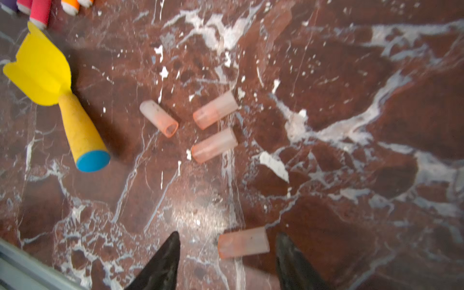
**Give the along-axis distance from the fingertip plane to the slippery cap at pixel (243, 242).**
14 mm

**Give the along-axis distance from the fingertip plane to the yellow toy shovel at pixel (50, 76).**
158 mm

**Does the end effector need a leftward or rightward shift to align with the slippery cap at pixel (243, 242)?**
Right

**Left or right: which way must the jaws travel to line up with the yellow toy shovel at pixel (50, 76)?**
Left

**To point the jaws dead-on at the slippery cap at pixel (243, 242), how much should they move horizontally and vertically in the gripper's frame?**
Right: 14 mm and down: 23 mm

